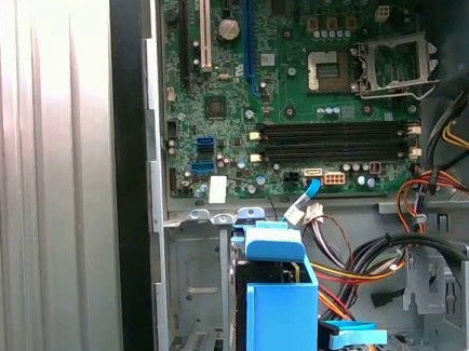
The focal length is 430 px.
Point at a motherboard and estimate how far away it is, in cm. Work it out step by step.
Position in the image: (298, 64)
Endpoints: (164, 76), (429, 76)
Size in the image = 429 − 164 = 265 px
Physical size ≈ 24.9 cm
Distance = focal length × physical size ÷ size in the image = 430 × 24.9 ÷ 265 = 40.4 cm
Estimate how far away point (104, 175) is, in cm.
43.8
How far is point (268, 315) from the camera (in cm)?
11.8
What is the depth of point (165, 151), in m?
0.42
